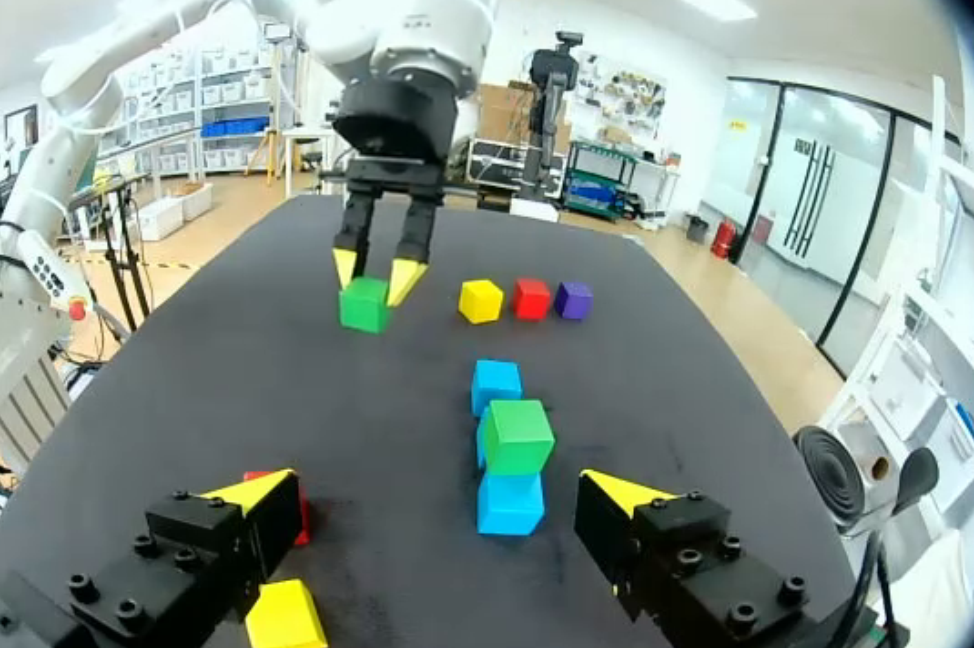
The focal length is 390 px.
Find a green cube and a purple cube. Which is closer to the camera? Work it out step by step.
Green cube: at (519, 437), depth ≈ 18.3 cm
Purple cube: at (576, 299), depth ≈ 39.2 cm
Comparison: 18.3 < 39.2
Answer: green cube
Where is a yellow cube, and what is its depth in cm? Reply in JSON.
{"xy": [284, 627], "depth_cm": 11.3}
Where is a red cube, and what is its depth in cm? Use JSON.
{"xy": [532, 295], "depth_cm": 37.8}
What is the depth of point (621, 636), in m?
0.145
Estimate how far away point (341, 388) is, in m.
0.276
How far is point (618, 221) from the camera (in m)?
3.811
